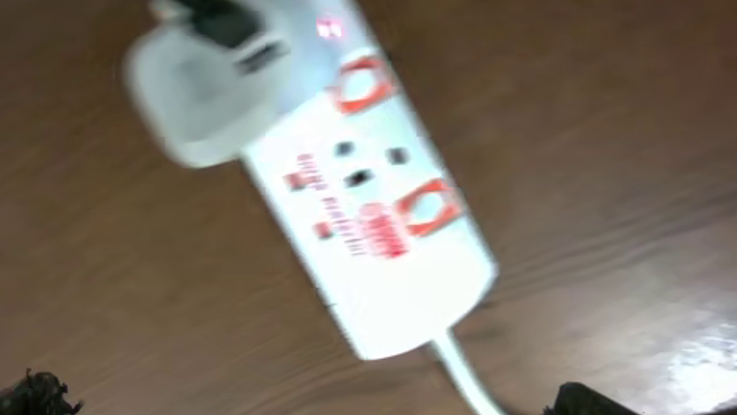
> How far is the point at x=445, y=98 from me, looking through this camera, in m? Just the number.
0.222
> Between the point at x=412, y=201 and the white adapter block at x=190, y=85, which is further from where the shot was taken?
point at x=412, y=201
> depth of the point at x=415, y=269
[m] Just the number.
0.205
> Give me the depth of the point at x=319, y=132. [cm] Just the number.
19.8
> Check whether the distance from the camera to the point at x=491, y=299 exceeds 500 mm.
No.
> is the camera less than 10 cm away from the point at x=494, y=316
No.
